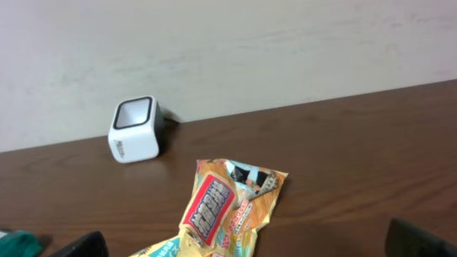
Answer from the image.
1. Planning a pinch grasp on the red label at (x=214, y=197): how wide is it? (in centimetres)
3.7 cm
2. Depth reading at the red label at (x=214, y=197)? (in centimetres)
30.5 cm
